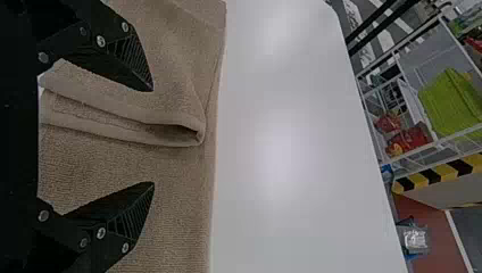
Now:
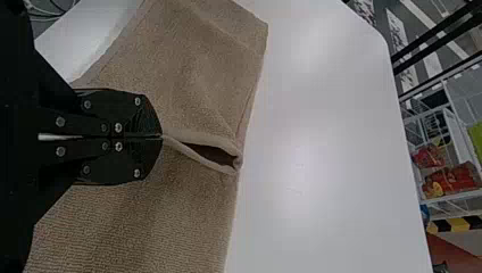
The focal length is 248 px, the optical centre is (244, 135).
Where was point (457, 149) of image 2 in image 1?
[412, 113]
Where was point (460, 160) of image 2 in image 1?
[415, 122]
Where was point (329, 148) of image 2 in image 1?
[293, 99]
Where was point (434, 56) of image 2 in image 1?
[387, 34]
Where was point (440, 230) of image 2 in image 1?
[405, 189]
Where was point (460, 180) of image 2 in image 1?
[416, 138]
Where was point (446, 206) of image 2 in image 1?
[406, 163]
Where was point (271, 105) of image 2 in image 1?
[239, 64]
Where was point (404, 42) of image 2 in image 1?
[359, 24]
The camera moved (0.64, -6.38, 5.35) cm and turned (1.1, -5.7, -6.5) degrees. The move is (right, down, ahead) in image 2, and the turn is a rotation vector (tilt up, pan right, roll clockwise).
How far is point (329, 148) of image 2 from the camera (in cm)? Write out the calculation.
Same point in image 1: (293, 99)
Lens distortion: small
Without the rotation = (293, 99) rotated by (-1.1, 5.7, 6.5) degrees = (323, 110)
Shift in y = 110 − 148 = -38 px
Pixels from centre = 110 − 135 = -25 px
Depth = (focal length × move down − pixels from centre × move ahead) ÷ shift = (248 × (-6.38) − (-25) × 5.35) ÷ (-38) = (-1582.24 − (-133.75)) ÷ (-38) = -1448.49 ÷ (-38) = 38.1 cm
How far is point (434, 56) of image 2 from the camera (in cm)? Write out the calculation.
Same point in image 1: (387, 34)
Lens distortion: small
Without the rotation = (387, 34) rotated by (-1.1, 5.7, 6.5) degrees = (432, 52)
Shift in y = 52 − 56 = -4 px, too small to triangulate
Depth by eye ≈ 399.0 cm
